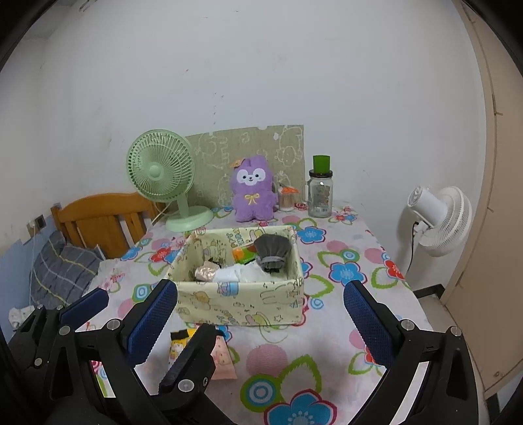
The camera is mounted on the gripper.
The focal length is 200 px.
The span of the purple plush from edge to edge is 129 millimetres.
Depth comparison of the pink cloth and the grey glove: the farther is the grey glove.
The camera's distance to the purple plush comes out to 613 millimetres.
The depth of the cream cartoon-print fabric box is 260 millimetres.
